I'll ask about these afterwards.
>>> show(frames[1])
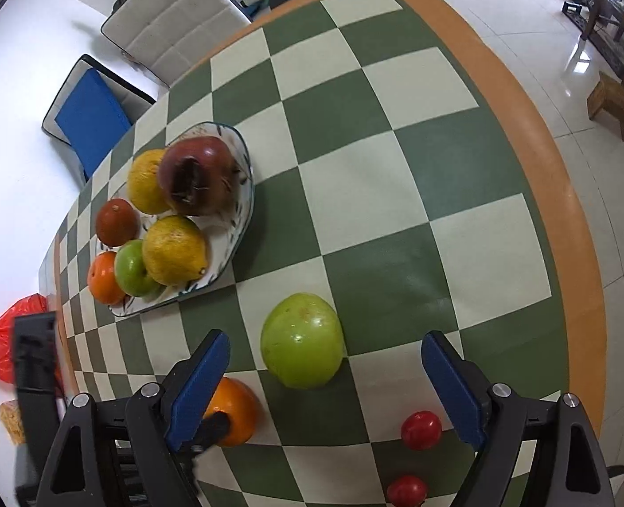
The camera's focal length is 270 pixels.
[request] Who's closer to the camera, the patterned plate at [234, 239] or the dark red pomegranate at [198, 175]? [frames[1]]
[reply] dark red pomegranate
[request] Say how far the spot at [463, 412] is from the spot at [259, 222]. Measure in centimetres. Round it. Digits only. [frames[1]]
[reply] 20
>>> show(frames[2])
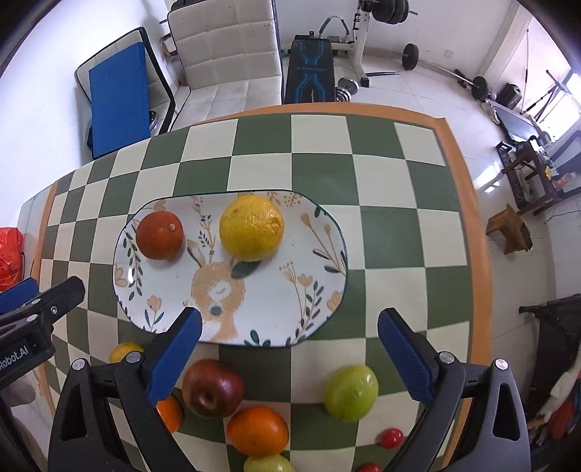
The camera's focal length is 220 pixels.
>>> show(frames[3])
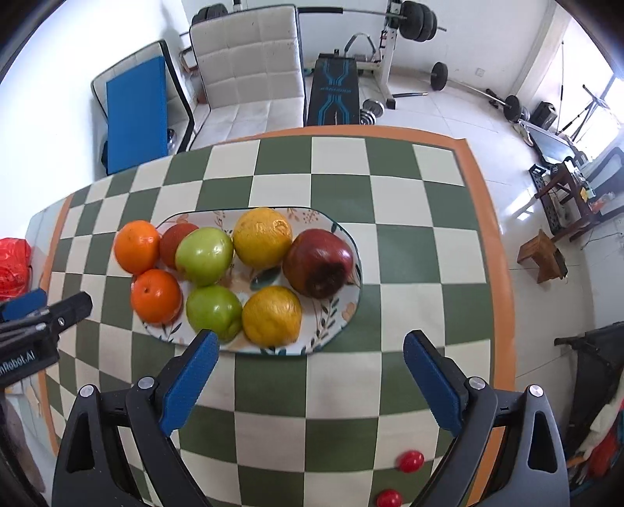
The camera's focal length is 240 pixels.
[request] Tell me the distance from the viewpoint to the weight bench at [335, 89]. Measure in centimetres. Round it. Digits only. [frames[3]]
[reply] 117
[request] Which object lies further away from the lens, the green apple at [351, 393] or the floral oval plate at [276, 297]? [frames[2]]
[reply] floral oval plate
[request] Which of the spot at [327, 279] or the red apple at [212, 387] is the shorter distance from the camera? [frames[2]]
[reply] red apple at [212, 387]
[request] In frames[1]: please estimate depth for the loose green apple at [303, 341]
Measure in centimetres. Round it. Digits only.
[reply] 15
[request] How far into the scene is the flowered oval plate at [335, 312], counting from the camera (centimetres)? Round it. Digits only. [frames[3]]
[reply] 24
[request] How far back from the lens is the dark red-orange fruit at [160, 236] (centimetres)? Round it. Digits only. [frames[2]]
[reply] 20
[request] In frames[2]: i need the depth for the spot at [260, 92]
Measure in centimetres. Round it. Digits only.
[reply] 70
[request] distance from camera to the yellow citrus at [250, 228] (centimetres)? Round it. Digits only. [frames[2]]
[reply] 19
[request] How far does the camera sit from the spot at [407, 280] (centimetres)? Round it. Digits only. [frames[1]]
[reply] 18
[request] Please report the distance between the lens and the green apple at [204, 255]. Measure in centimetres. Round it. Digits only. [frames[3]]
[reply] 20
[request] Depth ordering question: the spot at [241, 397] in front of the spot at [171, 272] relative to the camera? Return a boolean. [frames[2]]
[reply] true
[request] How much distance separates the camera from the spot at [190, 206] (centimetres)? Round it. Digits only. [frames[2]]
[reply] 24
